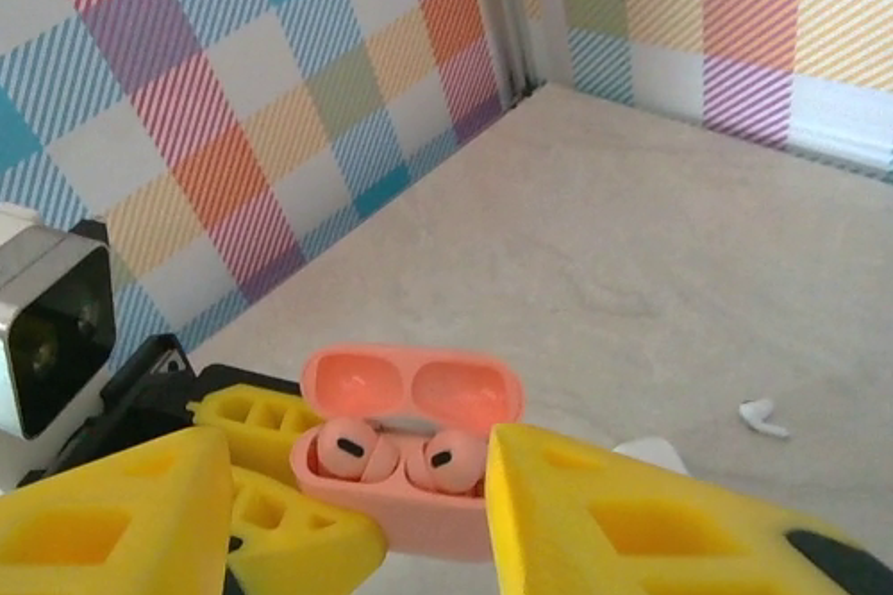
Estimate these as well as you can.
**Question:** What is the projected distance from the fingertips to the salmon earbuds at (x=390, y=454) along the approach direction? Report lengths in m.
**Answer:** 0.064 m

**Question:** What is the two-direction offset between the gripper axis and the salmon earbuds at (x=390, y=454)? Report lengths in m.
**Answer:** 0.010 m to the right, then 0.065 m down

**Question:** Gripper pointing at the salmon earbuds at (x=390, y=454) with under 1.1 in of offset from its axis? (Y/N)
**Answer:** N

